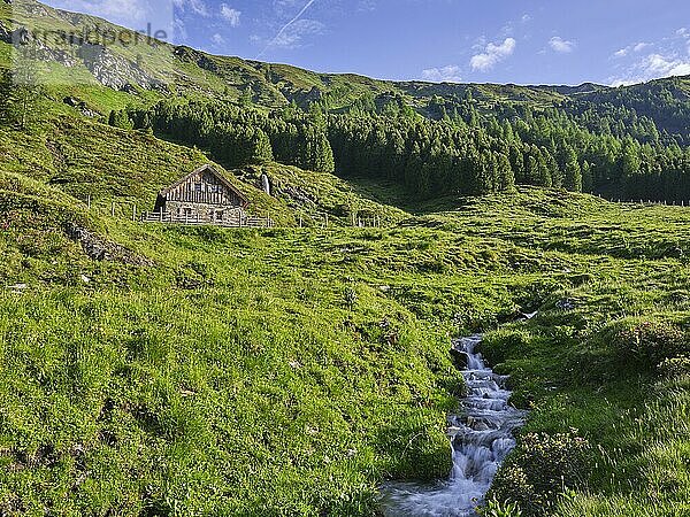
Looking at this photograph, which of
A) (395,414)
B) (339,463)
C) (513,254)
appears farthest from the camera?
(513,254)

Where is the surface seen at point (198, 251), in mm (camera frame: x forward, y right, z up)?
(37500, -11673, 595)

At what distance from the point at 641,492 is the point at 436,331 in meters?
15.2

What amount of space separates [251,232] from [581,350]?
34773 millimetres

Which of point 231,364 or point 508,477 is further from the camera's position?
point 231,364

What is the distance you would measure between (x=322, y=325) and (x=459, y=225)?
5496cm

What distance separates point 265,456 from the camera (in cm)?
1149

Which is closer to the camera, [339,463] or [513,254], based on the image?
[339,463]

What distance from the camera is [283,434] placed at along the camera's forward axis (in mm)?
12266

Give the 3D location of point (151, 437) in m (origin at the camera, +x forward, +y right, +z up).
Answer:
(10.74, -4.42, -4.08)

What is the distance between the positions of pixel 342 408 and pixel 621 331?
10.1 metres

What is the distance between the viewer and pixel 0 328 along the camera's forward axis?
11445 millimetres

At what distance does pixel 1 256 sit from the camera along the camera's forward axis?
21312mm

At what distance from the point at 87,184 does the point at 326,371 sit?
69520 millimetres

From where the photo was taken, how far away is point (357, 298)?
2352 cm

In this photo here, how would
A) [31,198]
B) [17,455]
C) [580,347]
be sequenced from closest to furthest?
[17,455] < [580,347] < [31,198]

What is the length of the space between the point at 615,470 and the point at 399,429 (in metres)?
5.96

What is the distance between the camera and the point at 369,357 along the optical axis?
56.5 ft

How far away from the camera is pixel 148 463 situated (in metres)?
10.2

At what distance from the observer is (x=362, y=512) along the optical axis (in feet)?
35.6

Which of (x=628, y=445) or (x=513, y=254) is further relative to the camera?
(x=513, y=254)

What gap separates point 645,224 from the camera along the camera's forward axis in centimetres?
6506

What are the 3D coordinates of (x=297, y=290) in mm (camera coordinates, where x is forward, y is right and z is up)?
(23703, -2402, -1591)
